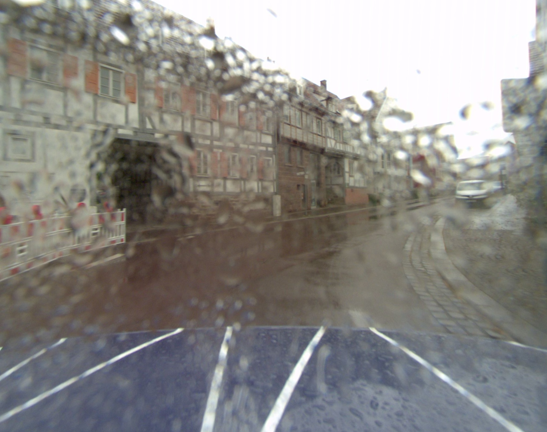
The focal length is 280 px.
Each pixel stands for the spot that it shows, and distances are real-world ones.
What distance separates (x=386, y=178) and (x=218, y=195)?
96.7 feet

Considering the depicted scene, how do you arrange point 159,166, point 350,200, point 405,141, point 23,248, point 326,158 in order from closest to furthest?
point 23,248 < point 159,166 < point 326,158 < point 350,200 < point 405,141

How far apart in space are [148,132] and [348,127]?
19.3 metres

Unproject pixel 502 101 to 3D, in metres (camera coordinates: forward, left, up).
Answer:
(4.11, -3.00, 1.56)

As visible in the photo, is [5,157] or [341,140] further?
[341,140]

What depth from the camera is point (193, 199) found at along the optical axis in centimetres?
1206

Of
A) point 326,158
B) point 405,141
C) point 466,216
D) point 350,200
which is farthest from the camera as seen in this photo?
point 405,141

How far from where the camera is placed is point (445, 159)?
189ft

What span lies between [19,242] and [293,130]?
629 inches

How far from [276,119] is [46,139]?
39.2 feet

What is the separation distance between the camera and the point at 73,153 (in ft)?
26.7

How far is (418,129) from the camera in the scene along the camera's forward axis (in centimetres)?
6343

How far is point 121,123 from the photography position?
9256mm

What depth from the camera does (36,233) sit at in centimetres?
486

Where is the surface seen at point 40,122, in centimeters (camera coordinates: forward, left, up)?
(738, 727, 286)

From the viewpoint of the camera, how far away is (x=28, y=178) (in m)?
7.26

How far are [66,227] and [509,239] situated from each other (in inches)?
418

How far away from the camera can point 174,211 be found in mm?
12115

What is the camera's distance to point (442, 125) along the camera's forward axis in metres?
60.6

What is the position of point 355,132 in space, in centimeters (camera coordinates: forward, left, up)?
(2632, -731, 781)

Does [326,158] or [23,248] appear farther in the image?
[326,158]

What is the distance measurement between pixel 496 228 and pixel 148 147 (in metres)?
12.3
